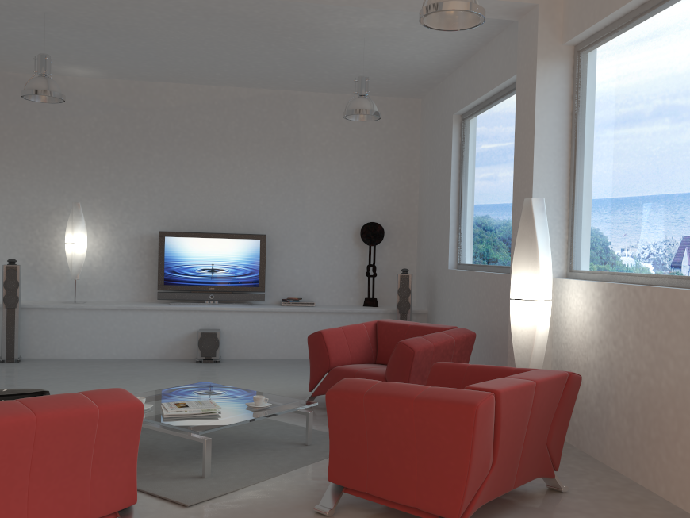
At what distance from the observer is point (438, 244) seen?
28.3 ft

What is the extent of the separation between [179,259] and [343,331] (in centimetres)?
355

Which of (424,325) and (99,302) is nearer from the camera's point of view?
(424,325)

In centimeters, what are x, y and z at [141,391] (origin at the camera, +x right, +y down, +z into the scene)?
(-191, 124, 661)

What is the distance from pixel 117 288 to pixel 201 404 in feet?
16.2

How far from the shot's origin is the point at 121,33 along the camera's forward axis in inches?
281

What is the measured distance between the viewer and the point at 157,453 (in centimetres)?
459

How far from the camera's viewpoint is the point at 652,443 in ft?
13.4

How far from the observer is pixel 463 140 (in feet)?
26.8

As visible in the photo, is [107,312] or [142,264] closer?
[107,312]

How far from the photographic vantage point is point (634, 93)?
15.2 ft

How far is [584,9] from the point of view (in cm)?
509

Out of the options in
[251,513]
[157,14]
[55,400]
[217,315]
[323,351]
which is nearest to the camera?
[55,400]

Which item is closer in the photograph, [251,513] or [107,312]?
[251,513]

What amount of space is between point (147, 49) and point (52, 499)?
5.85 meters

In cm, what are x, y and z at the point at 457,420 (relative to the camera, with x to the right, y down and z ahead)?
(50, 73, 314)

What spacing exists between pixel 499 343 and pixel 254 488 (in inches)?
129

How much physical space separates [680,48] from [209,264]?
6.28 m

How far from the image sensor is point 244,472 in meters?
4.24

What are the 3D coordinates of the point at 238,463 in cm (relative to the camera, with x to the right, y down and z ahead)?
(-67, 129, 441)

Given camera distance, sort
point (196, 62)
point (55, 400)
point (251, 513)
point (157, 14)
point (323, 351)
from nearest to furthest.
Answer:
1. point (55, 400)
2. point (251, 513)
3. point (323, 351)
4. point (157, 14)
5. point (196, 62)

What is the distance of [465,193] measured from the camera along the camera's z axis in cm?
807

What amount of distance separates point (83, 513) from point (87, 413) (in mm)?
451
